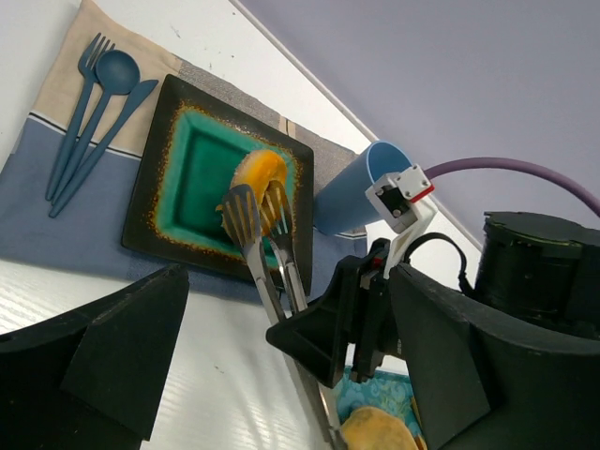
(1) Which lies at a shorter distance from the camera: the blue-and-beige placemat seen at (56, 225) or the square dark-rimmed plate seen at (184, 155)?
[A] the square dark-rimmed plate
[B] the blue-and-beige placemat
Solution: B
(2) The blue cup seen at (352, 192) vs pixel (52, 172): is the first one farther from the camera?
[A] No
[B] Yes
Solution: B
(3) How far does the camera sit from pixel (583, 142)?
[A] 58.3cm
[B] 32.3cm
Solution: A
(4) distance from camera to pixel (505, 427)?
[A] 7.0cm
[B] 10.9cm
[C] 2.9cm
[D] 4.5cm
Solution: A
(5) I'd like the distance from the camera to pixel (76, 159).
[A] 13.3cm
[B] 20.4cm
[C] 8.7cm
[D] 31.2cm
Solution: D
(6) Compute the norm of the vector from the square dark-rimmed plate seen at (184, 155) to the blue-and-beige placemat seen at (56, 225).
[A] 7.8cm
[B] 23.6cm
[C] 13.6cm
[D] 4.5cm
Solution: C
